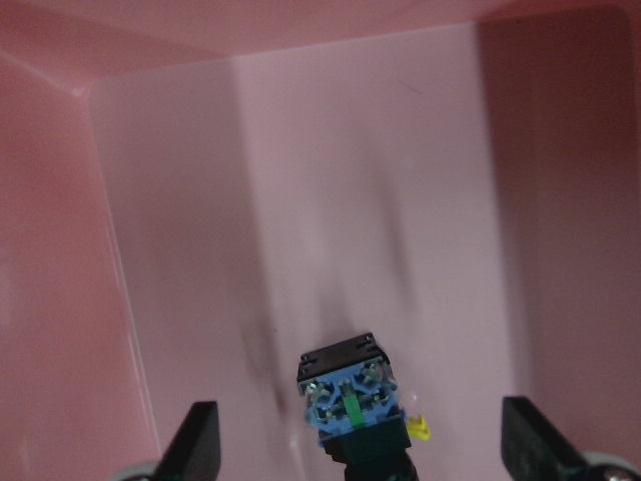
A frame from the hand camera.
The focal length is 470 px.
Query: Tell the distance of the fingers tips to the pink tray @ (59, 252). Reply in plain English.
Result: 11.5 centimeters in a straight line.
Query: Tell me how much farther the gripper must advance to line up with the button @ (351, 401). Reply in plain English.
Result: It's 1.3 centimeters.
